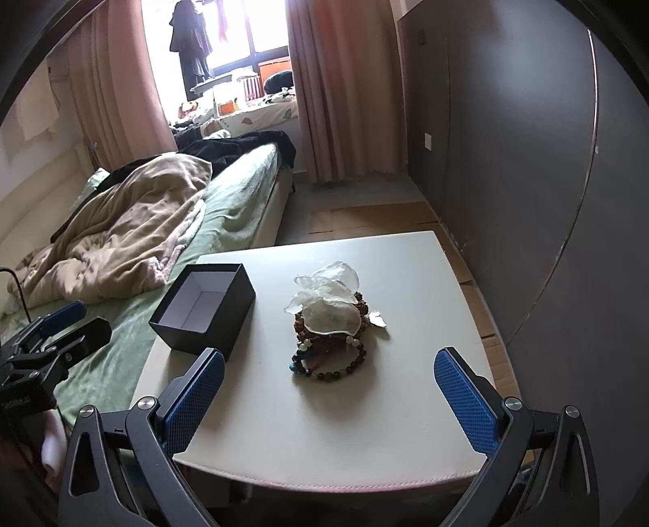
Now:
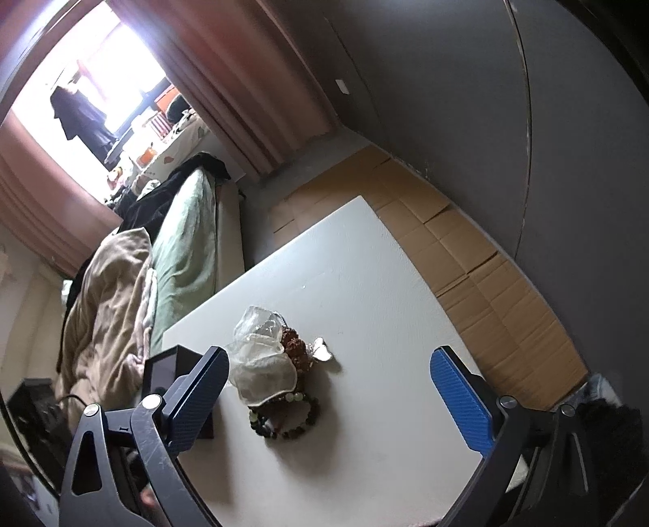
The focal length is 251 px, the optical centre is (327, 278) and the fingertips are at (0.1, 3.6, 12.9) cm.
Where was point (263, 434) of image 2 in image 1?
[296, 369]
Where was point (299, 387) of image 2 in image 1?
[358, 335]
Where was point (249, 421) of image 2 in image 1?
[295, 349]
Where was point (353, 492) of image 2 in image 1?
[367, 443]
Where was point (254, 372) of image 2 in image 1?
[326, 308]
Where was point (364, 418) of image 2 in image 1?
[399, 380]
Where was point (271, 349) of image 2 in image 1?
[348, 297]
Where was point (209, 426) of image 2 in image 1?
[227, 349]
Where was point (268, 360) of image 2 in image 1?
[342, 304]
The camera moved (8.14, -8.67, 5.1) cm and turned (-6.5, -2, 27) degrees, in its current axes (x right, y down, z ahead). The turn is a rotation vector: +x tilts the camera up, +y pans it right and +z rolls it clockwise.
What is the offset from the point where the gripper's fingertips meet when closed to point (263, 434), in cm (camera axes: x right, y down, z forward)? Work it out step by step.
In image 1: (296, 369)
Lens distortion: too large to triangulate
Depth by eye ≈ 20.7 cm
Right of the camera ≈ -6.4 cm
Down from the camera ≈ 15.4 cm
From the fingertips = (right, down, depth) - fingertips = (-6.4, 15.4, 20.7) - (0.1, 3.6, 12.9) = (-6.5, 11.8, 7.8) cm
Between the fingers? no
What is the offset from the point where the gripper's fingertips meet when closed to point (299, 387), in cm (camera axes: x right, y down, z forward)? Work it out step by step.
In image 1: (358, 335)
Lens distortion: too large to triangulate
Depth by eye ≈ 21.1 cm
Right of the camera ≈ -2.6 cm
Down from the camera ≈ 9.8 cm
From the fingertips = (right, down, depth) - fingertips = (-2.6, 9.8, 21.1) - (0.1, 3.6, 12.9) = (-2.7, 6.2, 8.2) cm
Between the fingers? no
